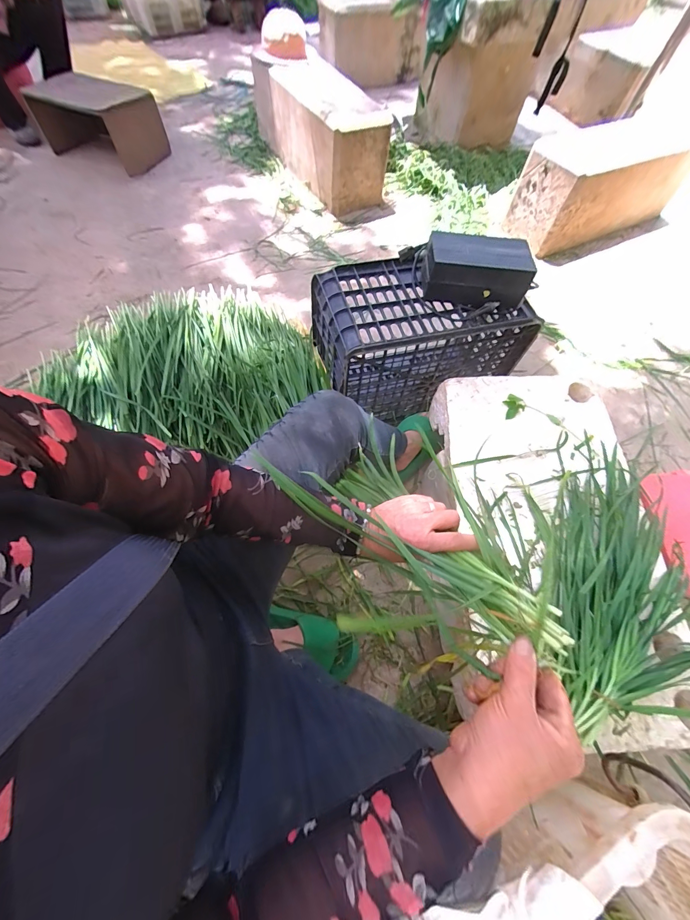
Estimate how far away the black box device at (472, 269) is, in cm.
71.0
